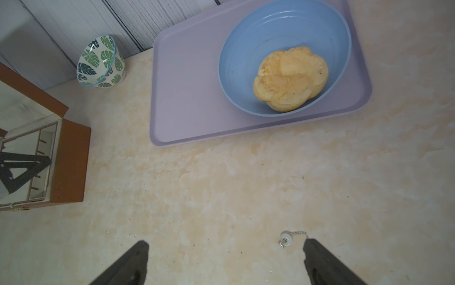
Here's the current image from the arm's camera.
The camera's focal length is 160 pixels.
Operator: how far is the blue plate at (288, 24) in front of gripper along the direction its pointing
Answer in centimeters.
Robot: 28.5 centimeters
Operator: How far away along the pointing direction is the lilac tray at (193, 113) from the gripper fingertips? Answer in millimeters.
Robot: 252 millimeters
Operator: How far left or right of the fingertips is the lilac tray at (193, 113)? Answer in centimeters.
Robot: left 6.6 centimeters
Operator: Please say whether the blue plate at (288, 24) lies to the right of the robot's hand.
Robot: yes
